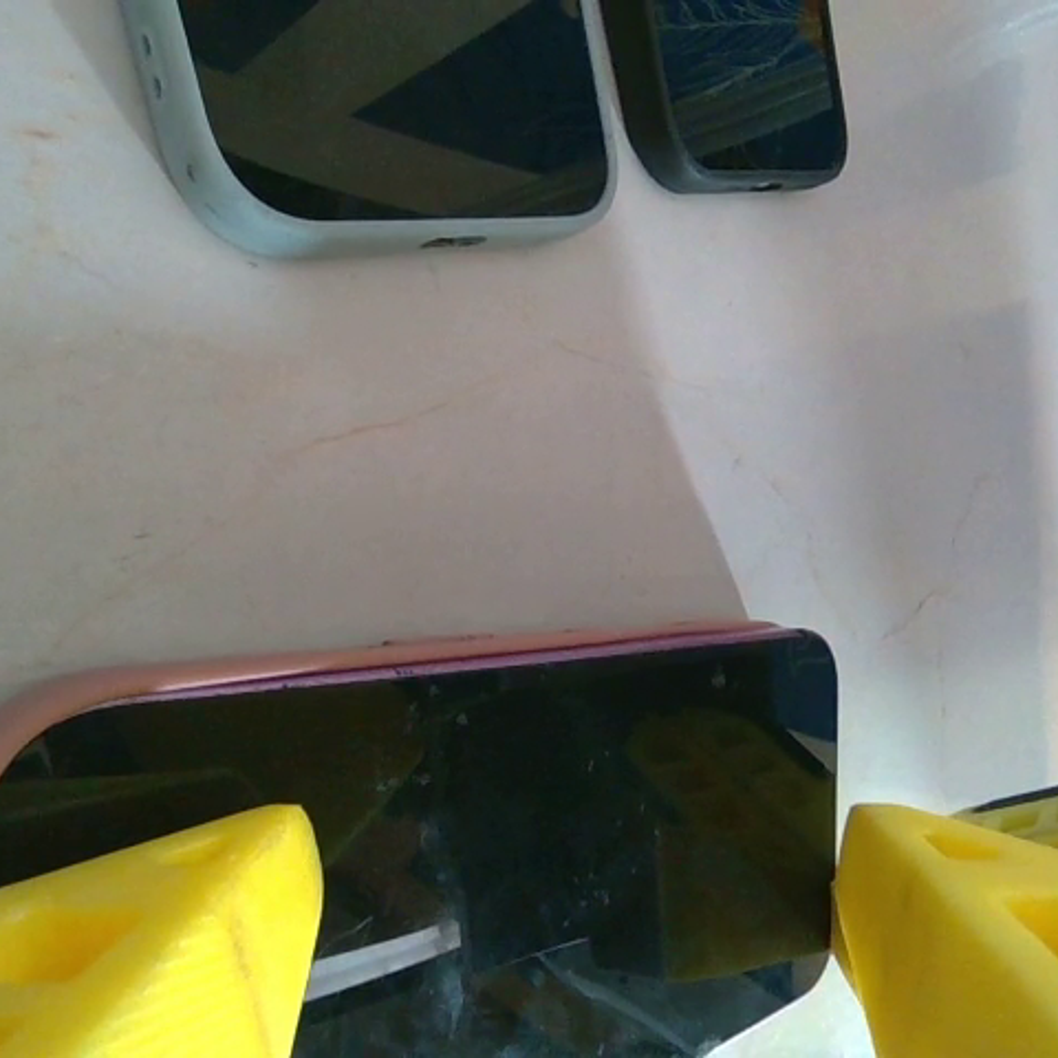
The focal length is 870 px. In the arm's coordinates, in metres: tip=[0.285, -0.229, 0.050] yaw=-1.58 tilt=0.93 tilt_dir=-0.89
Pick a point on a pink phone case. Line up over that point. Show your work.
Pink phone case: at (7, 739)
Going straight down, the gripper lands at: (433, 813)
Gap right in the image ≈ -0.046 m
Gap up in the image ≈ 0.014 m
Image right, in the arm's axes = (cos(yaw), sin(yaw)) = (cos(-1.58), sin(-1.58)) = (-0.009, -1.000)
Image up, in the arm's axes = (-sin(yaw), cos(yaw)) = (1.000, -0.009)
Move = gap right * image right + gap up * image up = -0.046 * (-0.009, -1.000) + 0.014 * (1.000, -0.009) = (0.014, 0.046) m
Target = tip + move = (0.285, -0.229) + (0.014, 0.046) = (0.299, -0.183) m
Length of the move = sqrt(0.014^2 + 0.046^2) = 0.048 m
Lined up already (within 0.02 m)? 0.048 >= 0.02, so no
